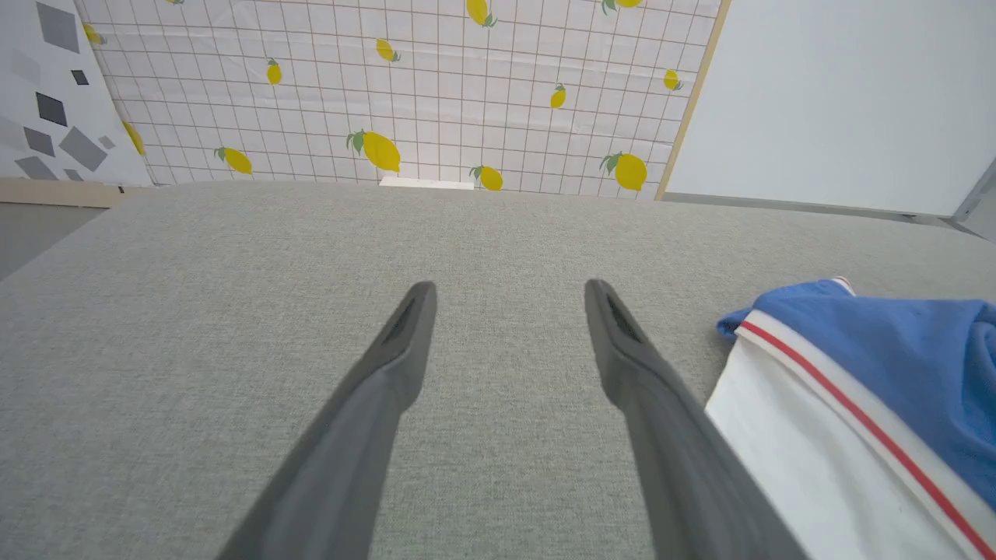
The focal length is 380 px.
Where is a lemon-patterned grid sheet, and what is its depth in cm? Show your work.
Location: (389, 84)
Edges: (112, 99), (691, 99)
Size in pixels = 691 - 112 = 579 px
Physical size ≈ 125.6 cm
Depth = focal length · physical size / size in pixels = 380 · 125.6 / 579 = 82.4 cm
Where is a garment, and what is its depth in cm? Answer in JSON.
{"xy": [871, 364], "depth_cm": 18.1}
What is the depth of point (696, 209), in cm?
41.2
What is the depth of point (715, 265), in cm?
31.0
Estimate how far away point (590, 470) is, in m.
0.169
